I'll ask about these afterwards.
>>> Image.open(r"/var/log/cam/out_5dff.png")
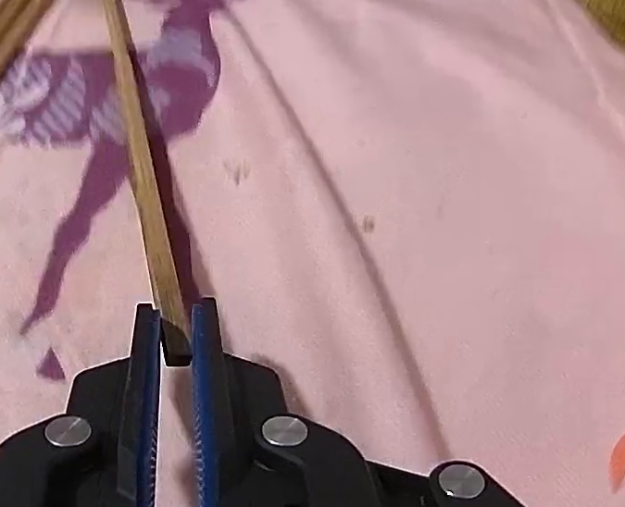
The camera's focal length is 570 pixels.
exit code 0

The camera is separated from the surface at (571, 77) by 21.8 centimetres.
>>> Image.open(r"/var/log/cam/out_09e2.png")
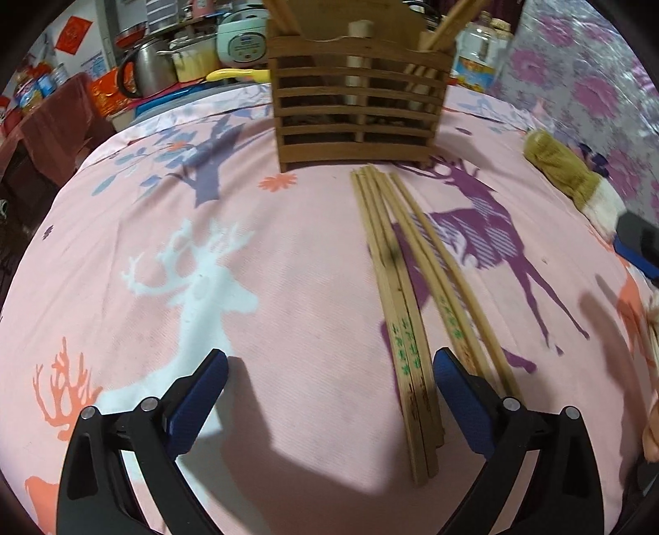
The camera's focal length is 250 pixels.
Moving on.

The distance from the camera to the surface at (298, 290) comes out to 13.5 centimetres.
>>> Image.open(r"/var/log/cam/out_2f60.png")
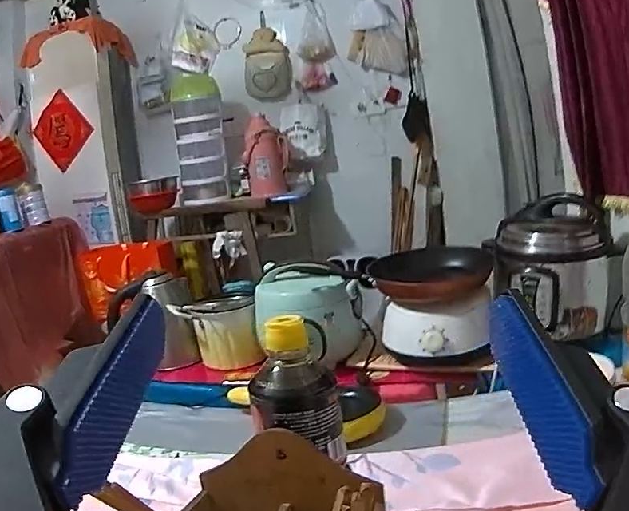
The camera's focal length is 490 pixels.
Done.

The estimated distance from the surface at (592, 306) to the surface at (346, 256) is 178.9 centimetres.
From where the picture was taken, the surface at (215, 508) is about 35.5 centimetres away.
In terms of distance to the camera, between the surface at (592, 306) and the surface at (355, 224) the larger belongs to the surface at (355, 224).
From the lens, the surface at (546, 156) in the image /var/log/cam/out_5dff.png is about 18.7 centimetres away.
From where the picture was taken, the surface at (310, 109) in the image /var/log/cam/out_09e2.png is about 16.0 centimetres away.
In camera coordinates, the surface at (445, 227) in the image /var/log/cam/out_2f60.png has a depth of 226.7 centimetres.
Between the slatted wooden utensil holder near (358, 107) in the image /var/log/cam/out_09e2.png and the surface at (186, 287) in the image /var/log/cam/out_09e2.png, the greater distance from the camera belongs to the slatted wooden utensil holder near (358, 107) in the image /var/log/cam/out_09e2.png.
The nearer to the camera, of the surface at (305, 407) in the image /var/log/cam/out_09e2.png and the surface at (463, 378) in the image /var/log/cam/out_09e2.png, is the surface at (463, 378) in the image /var/log/cam/out_09e2.png.
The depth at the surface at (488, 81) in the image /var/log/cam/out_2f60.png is 205.6 centimetres.
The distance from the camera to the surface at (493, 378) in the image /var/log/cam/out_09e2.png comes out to 10.8 centimetres.
